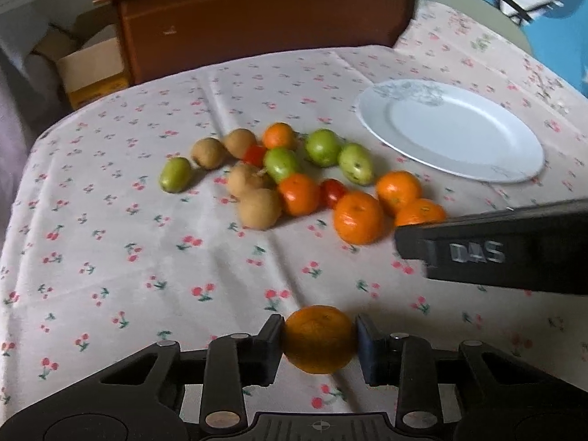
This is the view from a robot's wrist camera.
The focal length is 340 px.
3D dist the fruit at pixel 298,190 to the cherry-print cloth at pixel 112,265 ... 142 mm.
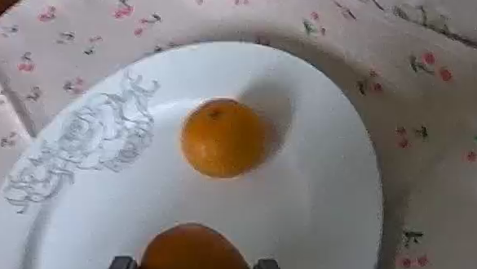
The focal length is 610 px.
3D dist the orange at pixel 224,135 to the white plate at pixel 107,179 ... 82 mm.
